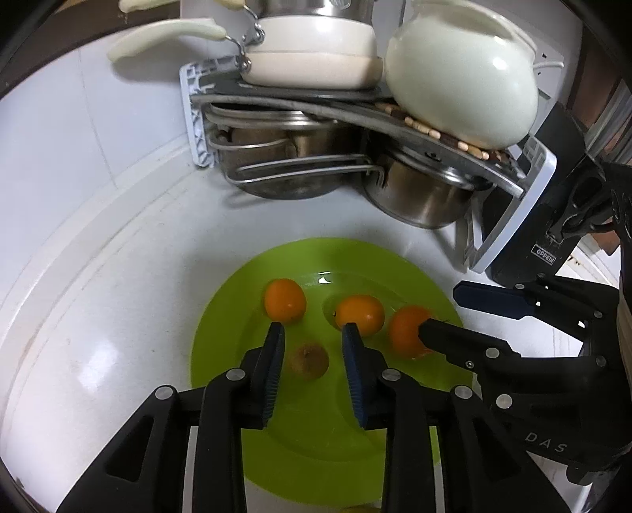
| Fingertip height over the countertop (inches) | 2.5 |
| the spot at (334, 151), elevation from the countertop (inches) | 2.7 |
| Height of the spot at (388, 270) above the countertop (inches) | 0.7 |
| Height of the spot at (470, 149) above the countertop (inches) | 5.2 |
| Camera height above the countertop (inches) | 7.4 |
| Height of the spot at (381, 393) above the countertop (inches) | 4.2 |
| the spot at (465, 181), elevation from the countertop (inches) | 3.5 |
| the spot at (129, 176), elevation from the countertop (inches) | 2.1 |
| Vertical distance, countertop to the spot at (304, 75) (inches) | 6.0 |
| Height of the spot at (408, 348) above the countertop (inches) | 1.4 |
